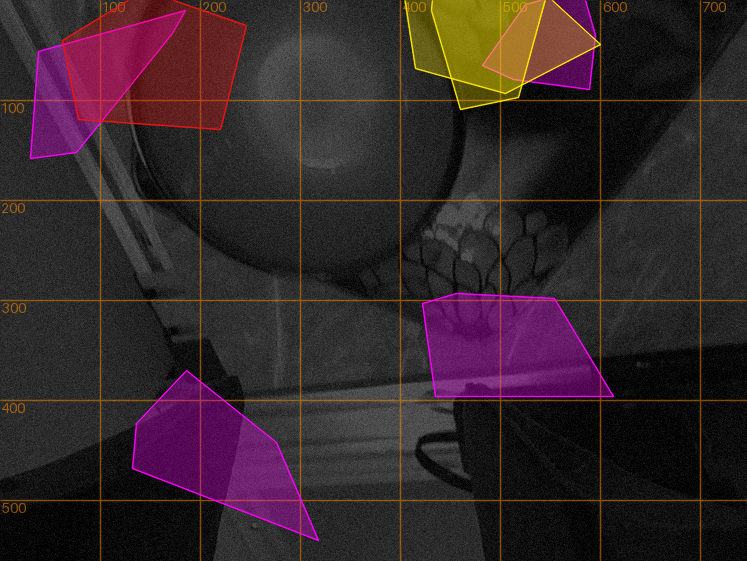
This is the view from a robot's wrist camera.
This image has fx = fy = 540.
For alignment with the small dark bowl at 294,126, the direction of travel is left.
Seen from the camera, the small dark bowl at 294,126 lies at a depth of 0.213 m.
